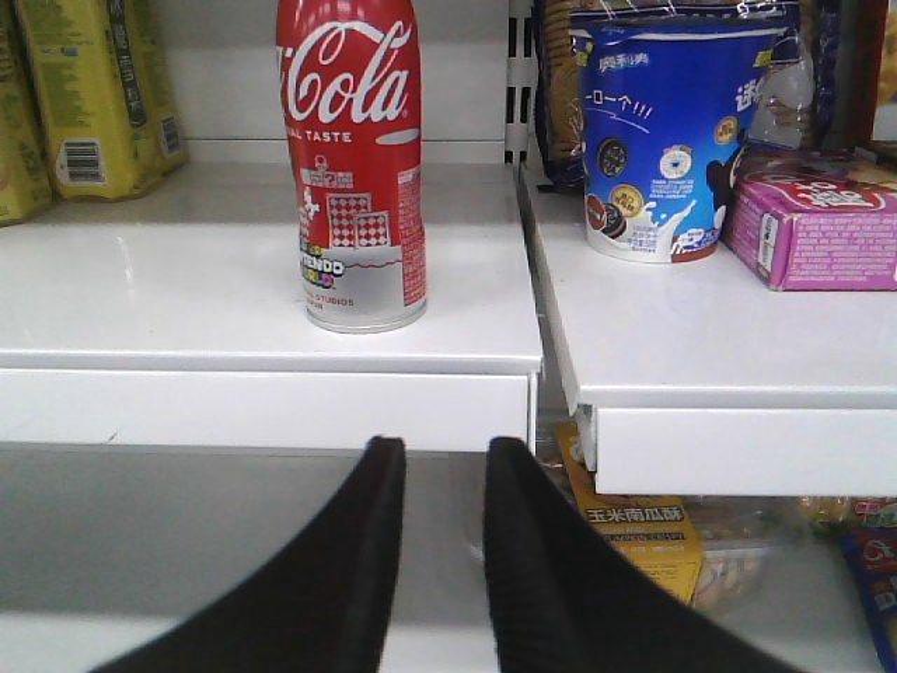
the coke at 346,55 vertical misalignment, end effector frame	up 2.6 in
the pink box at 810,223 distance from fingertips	9.5 in
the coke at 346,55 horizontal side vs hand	left
